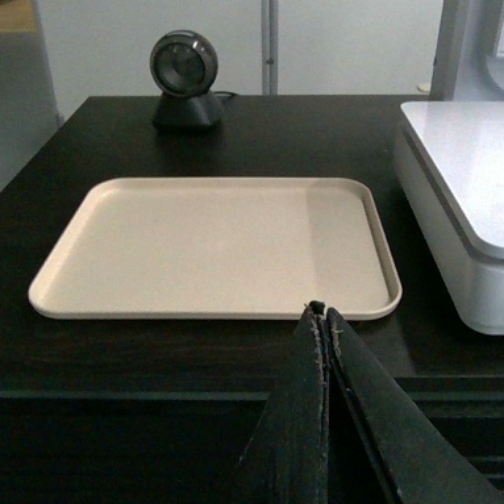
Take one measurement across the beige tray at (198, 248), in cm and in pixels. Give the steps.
Real span ≈ 30.2 cm
Opposite edges: (53, 248), (387, 248)
Span in the image = 387 - 53 = 334 px
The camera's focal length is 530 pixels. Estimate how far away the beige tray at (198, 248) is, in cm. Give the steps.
Distance from the camera = focal length * real span / span in the image = 530 * 30.2 / 334 = 47.9 cm
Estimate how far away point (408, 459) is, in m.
0.064
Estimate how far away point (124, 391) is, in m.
0.377
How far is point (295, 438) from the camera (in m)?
0.067
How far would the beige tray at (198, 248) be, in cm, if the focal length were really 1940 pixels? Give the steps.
Distance from the camera = focal length * real span / span in the image = 1940 * 30.2 / 334 = 175.4 cm
